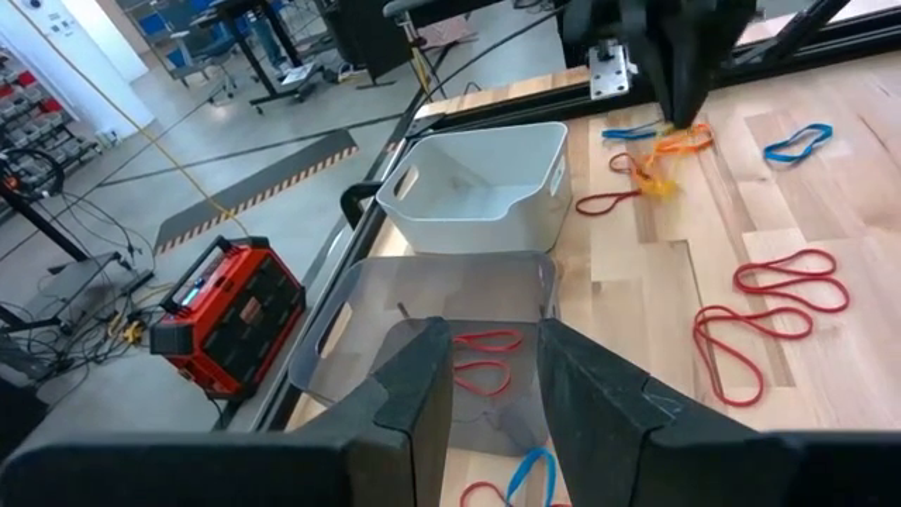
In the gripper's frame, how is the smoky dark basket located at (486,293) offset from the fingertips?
1.7 cm to the right, 11.5 cm down, 27.9 cm forward

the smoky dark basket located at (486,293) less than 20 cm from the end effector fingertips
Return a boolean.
False

